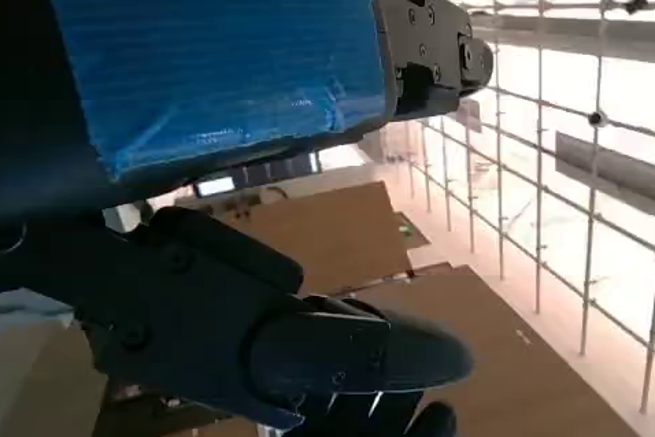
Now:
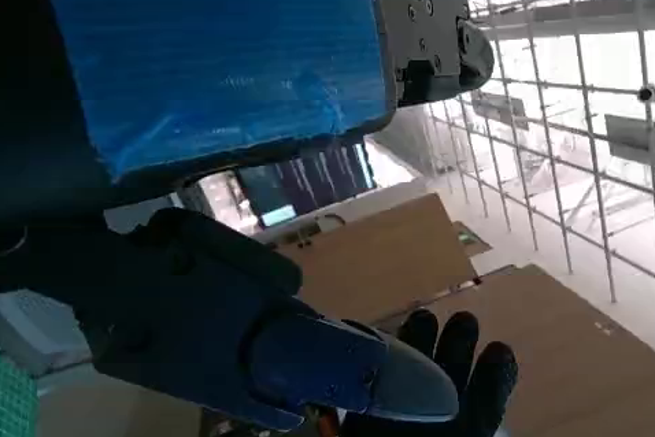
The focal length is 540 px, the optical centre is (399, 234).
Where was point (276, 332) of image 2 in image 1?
on the gripper
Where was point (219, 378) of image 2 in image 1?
on the gripper
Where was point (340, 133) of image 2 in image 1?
on the gripper
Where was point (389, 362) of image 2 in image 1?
on the gripper
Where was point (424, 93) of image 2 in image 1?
on the gripper
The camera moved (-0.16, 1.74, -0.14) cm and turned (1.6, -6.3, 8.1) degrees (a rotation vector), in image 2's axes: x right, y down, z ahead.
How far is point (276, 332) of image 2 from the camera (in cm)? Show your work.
Match in image 1: it moves with the camera, so can't triangulate
Depth by eye ≈ 7.5 cm
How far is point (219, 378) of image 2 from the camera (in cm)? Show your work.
Match in image 1: it moves with the camera, so can't triangulate
Depth by eye ≈ 7.3 cm
